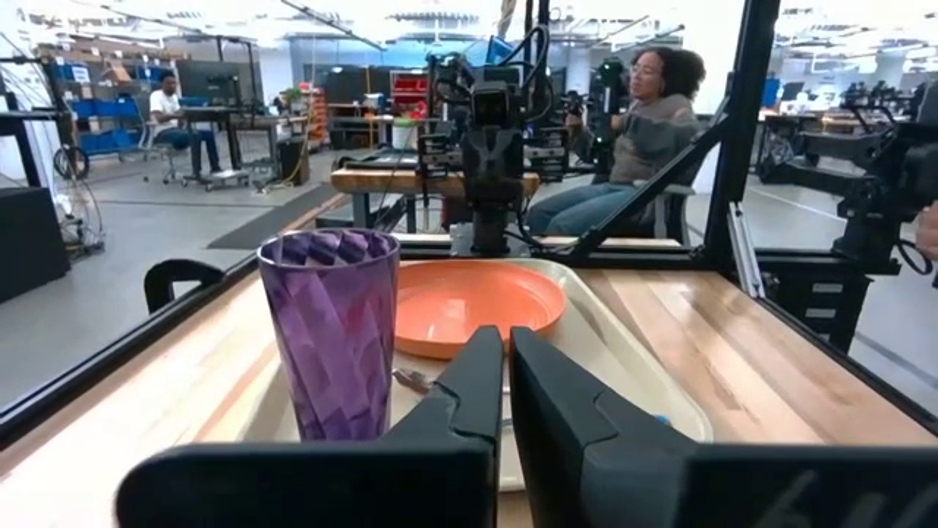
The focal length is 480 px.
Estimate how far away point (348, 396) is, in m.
0.297
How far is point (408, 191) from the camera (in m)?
1.754
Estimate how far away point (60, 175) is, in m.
3.602
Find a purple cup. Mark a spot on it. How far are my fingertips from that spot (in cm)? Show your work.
Where the fingertips would meet: pixel (516, 350), depth ~ 11.0 cm
Purple cup: pixel (333, 292), depth ~ 27.5 cm
Ahead = object depth - fingertip depth = 27.5 - 11.0 = 16.5 cm
Right of the fingertips ~ -9.0 cm
Down from the fingertips ~ -0.5 cm
Total distance = sqrt(ahead**2 + right**2 + down**2) = sqrt(16.5**2 + (-9.0)**2 + (-0.5)**2) = 18.8 cm
